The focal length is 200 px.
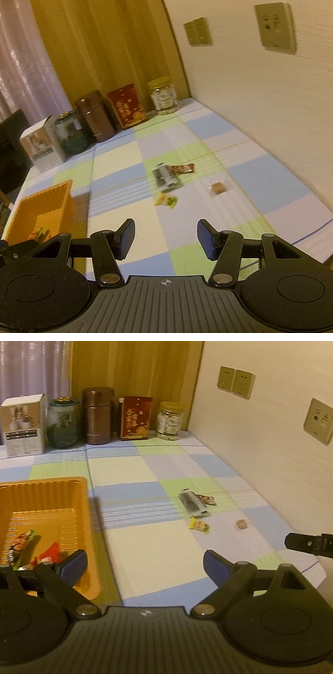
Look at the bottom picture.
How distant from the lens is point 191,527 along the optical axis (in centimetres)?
42.4

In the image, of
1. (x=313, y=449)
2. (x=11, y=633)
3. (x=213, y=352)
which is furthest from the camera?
(x=213, y=352)

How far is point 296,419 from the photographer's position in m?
0.411

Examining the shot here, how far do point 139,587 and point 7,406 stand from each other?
60.2 centimetres

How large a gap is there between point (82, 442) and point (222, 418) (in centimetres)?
51.3

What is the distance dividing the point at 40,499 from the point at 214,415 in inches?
25.85

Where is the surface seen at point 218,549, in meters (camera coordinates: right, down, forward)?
(0.106, 0.085, 0.391)

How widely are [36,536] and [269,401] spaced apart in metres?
0.677

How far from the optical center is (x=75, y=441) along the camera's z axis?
0.604m

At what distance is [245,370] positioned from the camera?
0.505 metres

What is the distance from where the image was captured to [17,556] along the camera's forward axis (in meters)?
0.250

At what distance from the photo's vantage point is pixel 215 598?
6.9 cm

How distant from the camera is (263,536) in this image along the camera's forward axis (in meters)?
0.445

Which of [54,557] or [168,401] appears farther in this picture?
[168,401]

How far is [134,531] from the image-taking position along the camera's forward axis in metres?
0.391

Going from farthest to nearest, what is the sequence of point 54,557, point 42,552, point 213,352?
point 213,352, point 42,552, point 54,557

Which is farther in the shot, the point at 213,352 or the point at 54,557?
the point at 213,352

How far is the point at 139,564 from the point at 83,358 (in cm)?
67.0

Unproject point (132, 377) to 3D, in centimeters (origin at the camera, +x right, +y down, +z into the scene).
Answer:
(-11.4, -48.3, 62.7)

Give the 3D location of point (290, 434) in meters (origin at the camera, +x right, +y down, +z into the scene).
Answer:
(0.339, -0.190, 0.443)

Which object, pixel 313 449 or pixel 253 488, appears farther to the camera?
pixel 253 488

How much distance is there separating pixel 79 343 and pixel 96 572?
0.698m

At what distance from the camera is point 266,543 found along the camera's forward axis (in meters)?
0.427
